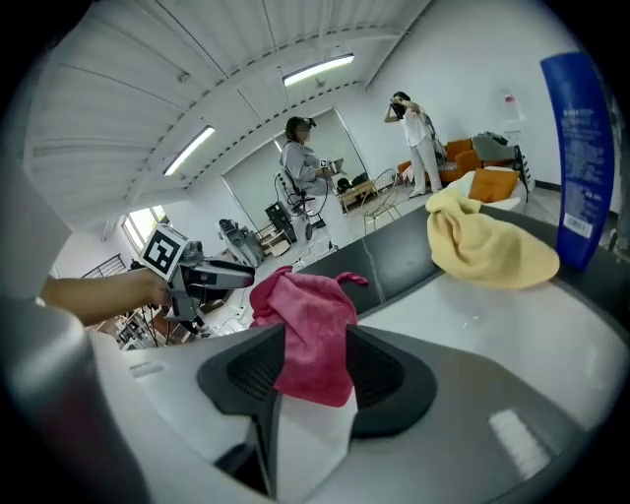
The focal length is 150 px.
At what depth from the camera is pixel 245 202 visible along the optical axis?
13.122 feet

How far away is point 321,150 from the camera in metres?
3.502

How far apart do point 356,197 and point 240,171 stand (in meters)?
3.293

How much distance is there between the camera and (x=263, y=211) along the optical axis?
13.520 feet

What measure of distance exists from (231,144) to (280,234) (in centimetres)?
271.5

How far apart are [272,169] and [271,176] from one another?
18.9 centimetres

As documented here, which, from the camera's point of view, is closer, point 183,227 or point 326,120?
point 326,120

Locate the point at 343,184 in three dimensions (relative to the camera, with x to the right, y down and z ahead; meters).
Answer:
(0.823, -1.836, 3.815)

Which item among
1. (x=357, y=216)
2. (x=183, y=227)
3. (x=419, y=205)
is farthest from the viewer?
(x=183, y=227)

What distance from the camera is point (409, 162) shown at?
279.8 cm

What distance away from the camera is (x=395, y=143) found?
3.245m

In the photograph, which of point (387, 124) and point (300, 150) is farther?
point (387, 124)

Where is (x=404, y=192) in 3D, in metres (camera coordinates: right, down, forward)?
(1.973, -1.287, 2.806)

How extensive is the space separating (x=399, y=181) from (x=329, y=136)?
2239mm

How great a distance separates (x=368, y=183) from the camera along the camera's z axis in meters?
3.410

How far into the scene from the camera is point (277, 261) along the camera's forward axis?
3.250 meters

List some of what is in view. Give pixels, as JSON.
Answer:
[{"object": "towel", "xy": [306, 310]}]

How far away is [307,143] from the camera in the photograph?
3423 millimetres
